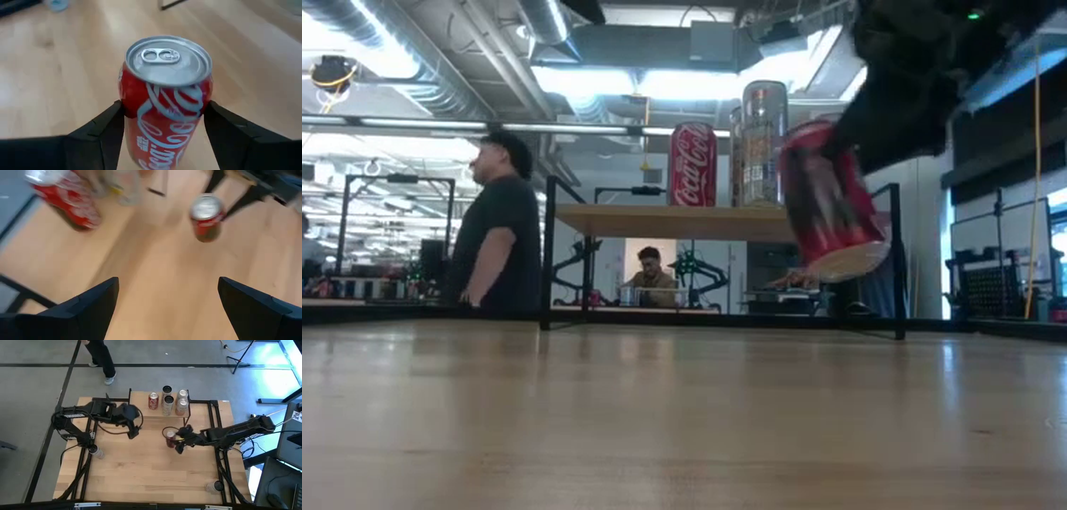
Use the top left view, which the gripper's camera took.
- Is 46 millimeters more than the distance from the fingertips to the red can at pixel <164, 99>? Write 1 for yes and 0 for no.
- 1
